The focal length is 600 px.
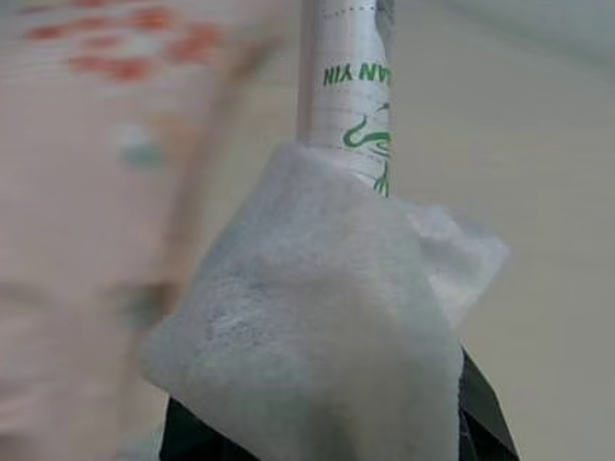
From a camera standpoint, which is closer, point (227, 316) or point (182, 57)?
point (227, 316)

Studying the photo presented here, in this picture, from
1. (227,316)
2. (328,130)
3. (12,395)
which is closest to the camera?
(227,316)

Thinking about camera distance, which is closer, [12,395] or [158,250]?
[12,395]

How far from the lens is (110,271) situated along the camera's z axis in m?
0.361

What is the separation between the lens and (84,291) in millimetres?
344

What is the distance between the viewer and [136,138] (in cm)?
43.2

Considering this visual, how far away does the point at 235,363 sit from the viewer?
0.216 ft

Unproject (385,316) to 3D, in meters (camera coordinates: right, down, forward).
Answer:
(0.008, 0.009, 0.064)

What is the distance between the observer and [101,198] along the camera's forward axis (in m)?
0.386

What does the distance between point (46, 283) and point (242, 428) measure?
0.303 meters

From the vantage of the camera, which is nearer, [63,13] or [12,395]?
[12,395]

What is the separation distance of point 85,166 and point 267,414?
0.365 meters

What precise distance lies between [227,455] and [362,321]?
21mm

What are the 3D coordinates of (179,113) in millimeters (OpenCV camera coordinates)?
(-108, -99, 484)

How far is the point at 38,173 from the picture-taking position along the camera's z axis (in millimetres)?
374

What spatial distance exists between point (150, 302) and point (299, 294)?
350 millimetres

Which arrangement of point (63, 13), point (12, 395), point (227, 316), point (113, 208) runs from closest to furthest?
1. point (227, 316)
2. point (12, 395)
3. point (113, 208)
4. point (63, 13)

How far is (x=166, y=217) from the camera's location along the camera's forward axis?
424 mm

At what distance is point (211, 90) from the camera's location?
549 millimetres

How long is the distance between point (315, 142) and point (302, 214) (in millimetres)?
26

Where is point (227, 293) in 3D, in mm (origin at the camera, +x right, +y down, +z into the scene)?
(-10, 8, 72)

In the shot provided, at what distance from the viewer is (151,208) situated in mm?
411

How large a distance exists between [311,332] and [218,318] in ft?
0.037
